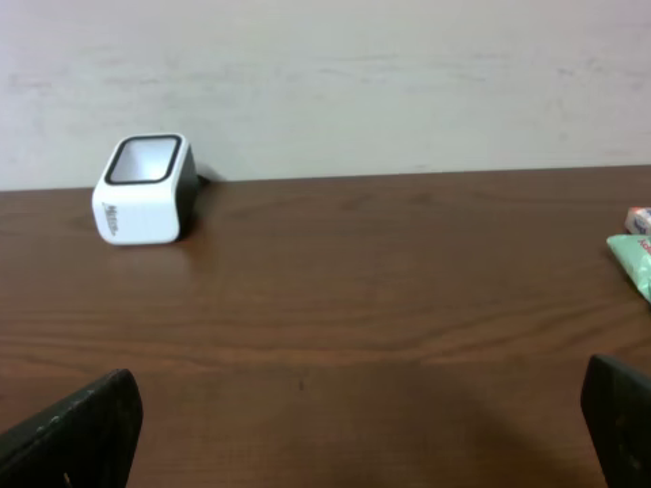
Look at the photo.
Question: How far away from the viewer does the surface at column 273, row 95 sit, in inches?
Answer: 21.7 inches

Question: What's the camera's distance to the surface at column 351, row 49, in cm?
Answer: 52.0 centimetres

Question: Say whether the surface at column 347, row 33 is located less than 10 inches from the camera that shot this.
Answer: No

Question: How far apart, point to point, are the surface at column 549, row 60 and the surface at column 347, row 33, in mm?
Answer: 250 millimetres

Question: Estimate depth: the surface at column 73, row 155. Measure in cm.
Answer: 60.7 centimetres

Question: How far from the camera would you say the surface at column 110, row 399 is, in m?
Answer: 0.087 metres

